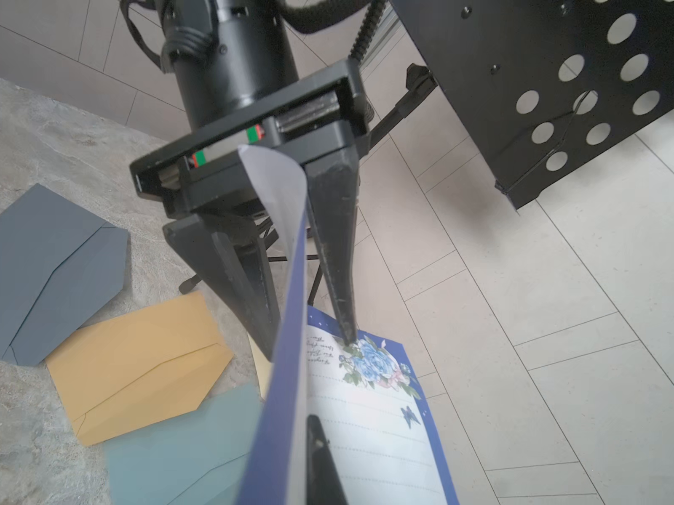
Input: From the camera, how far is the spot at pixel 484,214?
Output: roughly 0.543 meters
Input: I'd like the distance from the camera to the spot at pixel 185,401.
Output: roughly 0.367 meters
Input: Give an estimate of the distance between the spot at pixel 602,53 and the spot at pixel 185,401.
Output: roughly 0.636 meters
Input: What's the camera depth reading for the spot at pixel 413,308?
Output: roughly 0.597 meters
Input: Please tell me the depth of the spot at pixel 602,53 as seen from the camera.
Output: roughly 0.360 meters
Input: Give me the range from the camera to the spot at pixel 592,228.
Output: roughly 0.463 meters
